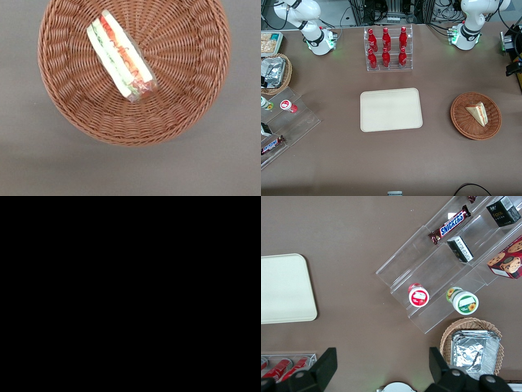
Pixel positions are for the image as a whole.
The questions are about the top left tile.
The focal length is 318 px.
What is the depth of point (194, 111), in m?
0.518
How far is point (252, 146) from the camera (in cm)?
59.1
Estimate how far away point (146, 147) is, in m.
0.594
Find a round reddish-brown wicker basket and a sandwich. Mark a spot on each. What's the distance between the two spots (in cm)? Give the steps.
Round reddish-brown wicker basket: pixel (186, 101), depth ≈ 53.7 cm
Sandwich: pixel (121, 57), depth ≈ 44.5 cm
Difference in the image plane ≈ 12.1 cm
Depth difference = 53.7 - 44.5 = 9.2 cm
Straight-line distance = sqrt(difference in the image plane^2 + depth difference^2) = sqrt(12.1^2 + 9.2^2) = 15.2 cm
